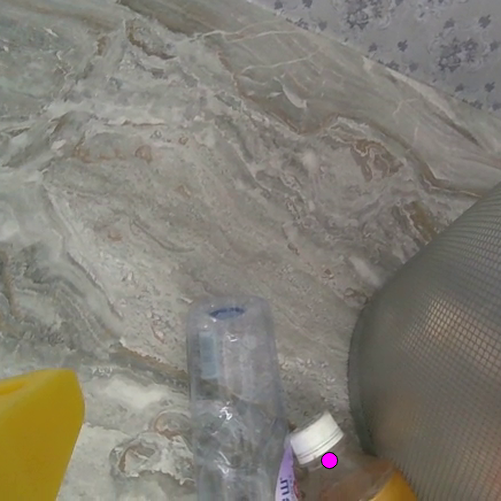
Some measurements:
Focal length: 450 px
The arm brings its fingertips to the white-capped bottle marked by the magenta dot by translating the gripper 1.6 cm right, 15.9 cm down and 10.5 cm forward.
